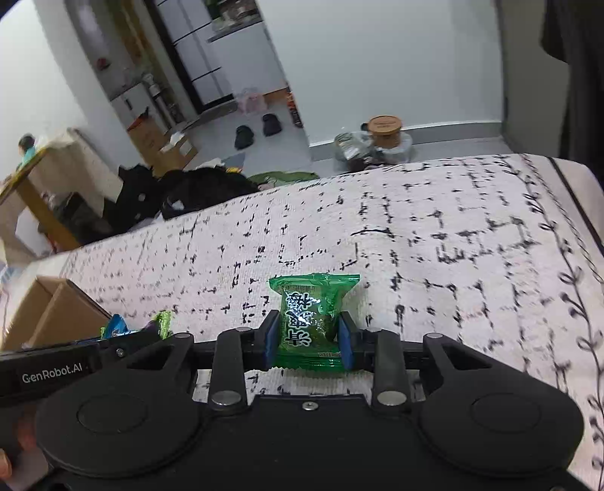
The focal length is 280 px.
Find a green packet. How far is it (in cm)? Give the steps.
Position in the image: (311, 299)
Edges: (310, 369), (314, 273)
Apparent size = √((314 − 310)² + (369 − 273)²) = 96 px
Actual size ≈ 4.8 cm
Distance from the camera = focal length × actual size ÷ apparent size = 280 × 4.8 ÷ 96 = 14.0 cm
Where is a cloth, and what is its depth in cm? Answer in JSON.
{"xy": [470, 249], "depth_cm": 17.5}
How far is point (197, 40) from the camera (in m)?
2.116
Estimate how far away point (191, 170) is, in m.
1.049
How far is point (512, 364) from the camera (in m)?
0.119
